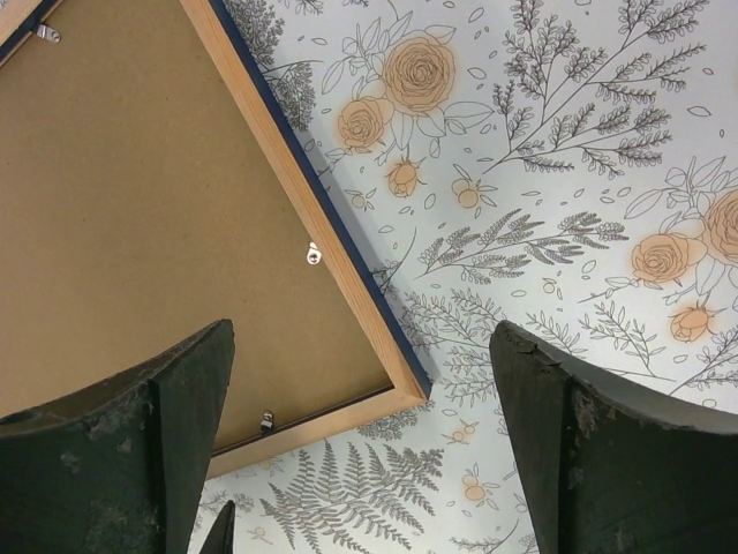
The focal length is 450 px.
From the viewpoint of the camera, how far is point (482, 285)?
263 millimetres

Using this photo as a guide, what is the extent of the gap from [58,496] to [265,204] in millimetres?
235

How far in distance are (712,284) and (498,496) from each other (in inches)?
7.06

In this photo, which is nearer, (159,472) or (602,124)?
(159,472)

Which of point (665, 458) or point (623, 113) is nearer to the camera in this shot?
point (665, 458)

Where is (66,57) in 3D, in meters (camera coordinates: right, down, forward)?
(-0.200, -0.147, 0.297)

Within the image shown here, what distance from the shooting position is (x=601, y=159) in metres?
0.230

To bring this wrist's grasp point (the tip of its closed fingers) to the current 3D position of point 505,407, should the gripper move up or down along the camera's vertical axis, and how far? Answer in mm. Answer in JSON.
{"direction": "down", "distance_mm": 21}

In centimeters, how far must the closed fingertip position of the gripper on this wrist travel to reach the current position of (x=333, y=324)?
14.7

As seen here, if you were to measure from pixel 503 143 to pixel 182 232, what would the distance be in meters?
0.214

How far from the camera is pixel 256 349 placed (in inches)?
12.44

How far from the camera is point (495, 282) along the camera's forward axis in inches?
10.25

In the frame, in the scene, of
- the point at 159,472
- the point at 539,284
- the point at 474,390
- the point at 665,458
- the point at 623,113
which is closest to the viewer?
the point at 665,458

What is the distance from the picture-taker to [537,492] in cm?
11.2

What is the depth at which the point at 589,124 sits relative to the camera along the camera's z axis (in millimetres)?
227

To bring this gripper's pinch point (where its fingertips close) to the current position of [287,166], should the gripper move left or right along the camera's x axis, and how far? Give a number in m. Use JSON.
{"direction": "left", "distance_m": 0.043}

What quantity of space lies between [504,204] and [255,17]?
0.584ft

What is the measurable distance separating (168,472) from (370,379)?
0.667 feet

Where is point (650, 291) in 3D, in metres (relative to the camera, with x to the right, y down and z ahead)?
(0.152, 0.007, 0.239)

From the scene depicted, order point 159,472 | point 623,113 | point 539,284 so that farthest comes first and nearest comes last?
point 539,284
point 623,113
point 159,472

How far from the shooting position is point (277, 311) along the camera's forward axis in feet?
0.996

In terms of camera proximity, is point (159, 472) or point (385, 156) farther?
point (385, 156)

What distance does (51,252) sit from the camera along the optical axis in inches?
13.54

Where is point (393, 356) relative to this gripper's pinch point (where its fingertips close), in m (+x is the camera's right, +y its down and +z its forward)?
(0.018, 0.028, 0.119)

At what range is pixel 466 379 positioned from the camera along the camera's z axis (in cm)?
28.0

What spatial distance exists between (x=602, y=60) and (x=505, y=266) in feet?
0.369

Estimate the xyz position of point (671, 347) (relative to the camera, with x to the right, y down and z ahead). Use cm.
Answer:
(16.6, 3.8, 24.4)
